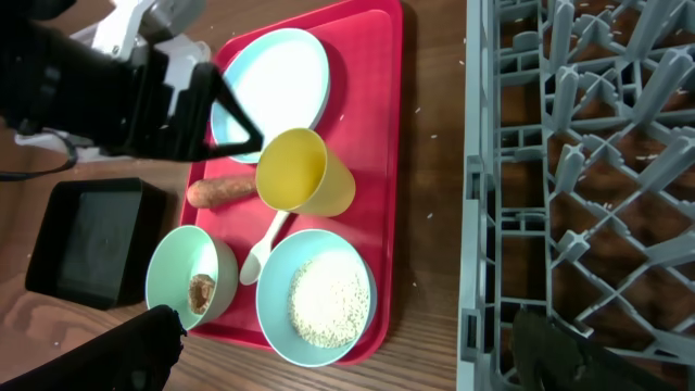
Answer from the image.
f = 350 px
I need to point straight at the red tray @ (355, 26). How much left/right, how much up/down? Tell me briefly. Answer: Roughly 0.5 in right and 3.2 in up.
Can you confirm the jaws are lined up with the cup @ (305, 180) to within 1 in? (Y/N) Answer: N
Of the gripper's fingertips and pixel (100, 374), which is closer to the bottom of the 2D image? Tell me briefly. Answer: Pixel (100, 374) is nearer the bottom of the 2D image than the gripper's fingertips.
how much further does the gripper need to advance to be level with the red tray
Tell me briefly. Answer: Approx. 15.9 in.
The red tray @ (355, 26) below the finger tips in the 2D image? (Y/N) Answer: N.
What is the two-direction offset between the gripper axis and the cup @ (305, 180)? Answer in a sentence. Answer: Move 1.6 in left and 2.5 in down.
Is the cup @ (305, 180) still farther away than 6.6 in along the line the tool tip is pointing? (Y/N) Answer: Y
